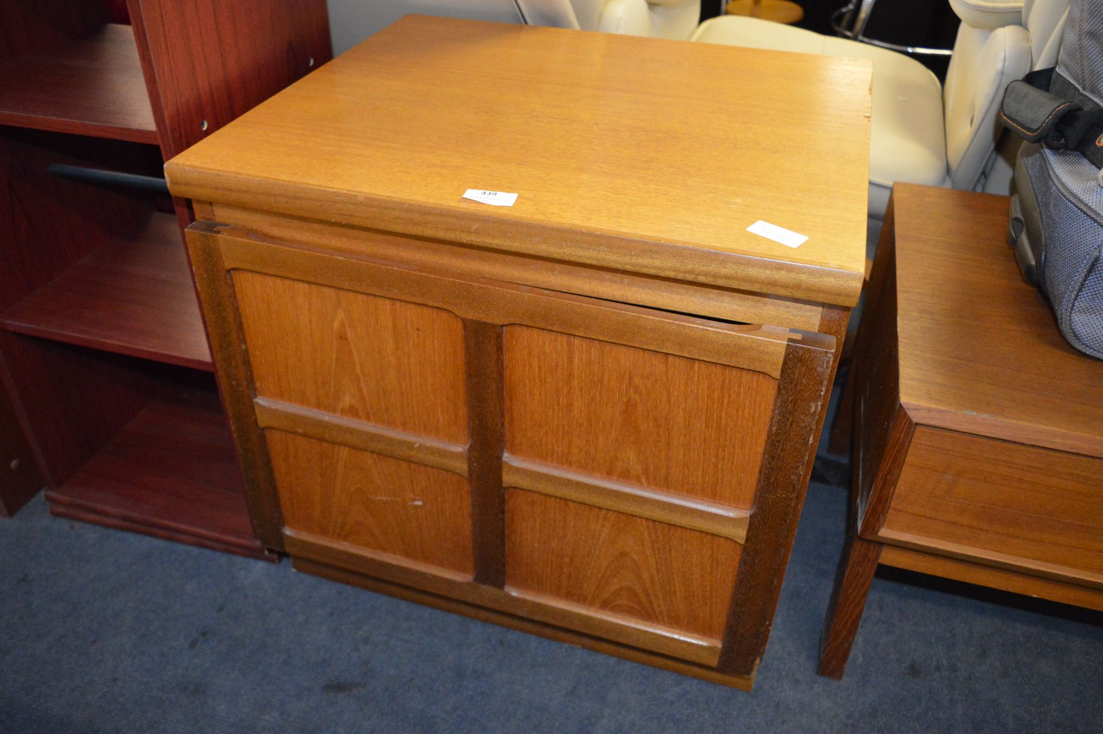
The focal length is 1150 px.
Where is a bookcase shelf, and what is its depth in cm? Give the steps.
Location: (168, 478)
Edges: (49, 491), (240, 480)
Size in the image = √((240 - 49)² + (491 - 480)²) = 191 px
Real size ≈ 24.0 cm
Depth = focal length · real size / size in the image = 1150 · 24.0 / 191 = 144.5 cm
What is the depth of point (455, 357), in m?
1.056
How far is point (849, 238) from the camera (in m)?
0.935
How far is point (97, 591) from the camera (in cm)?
133.1
